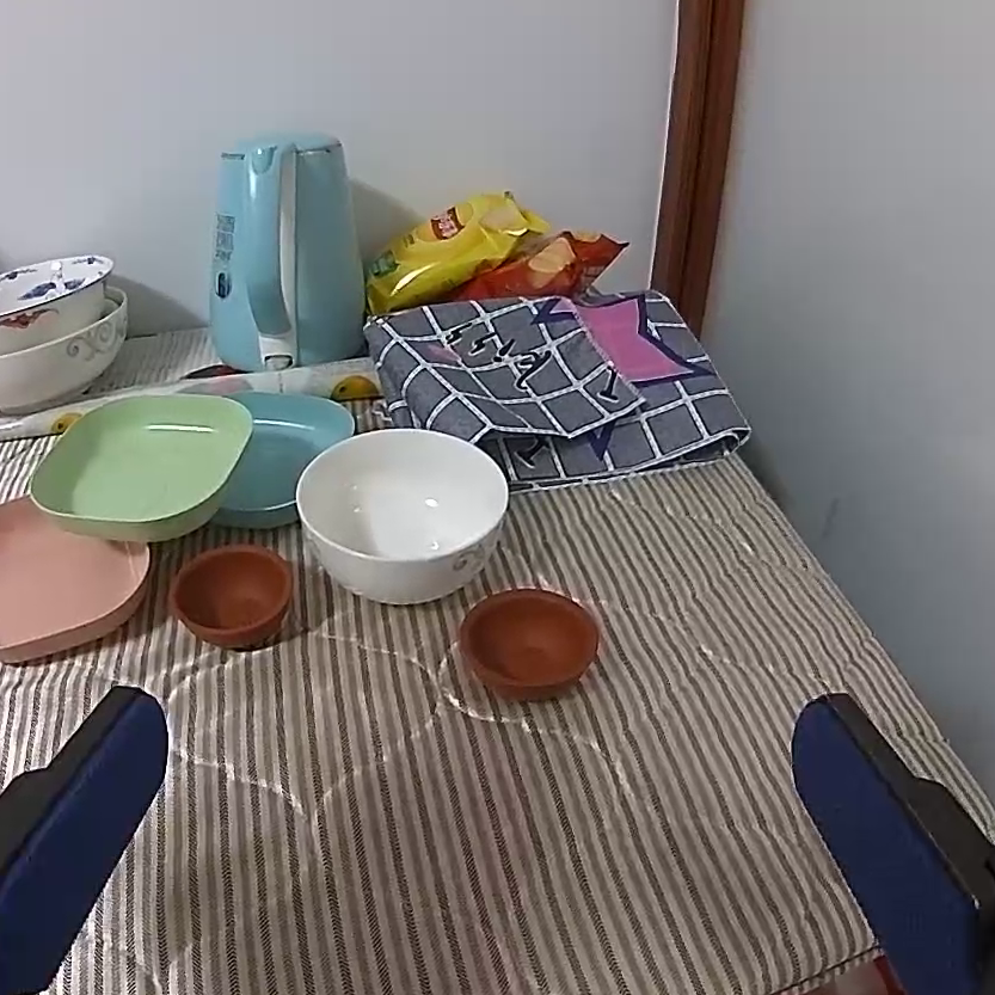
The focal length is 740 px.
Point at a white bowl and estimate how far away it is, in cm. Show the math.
Pixel: (403, 515)
Endpoints: (300, 516), (503, 516)
Size in the image = 503 − 300 = 203 px
Actual size ≈ 11.7 cm
Distance = focal length × actual size / size in the image = 740 × 11.7 / 203 = 42.7 cm
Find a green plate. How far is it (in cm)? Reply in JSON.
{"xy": [137, 472], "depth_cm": 46.5}
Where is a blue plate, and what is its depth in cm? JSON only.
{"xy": [296, 429], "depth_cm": 55.4}
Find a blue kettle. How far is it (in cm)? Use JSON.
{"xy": [289, 288], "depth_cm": 57.8}
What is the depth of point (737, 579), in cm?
46.0
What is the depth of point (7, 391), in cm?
52.3
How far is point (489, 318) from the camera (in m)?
0.586
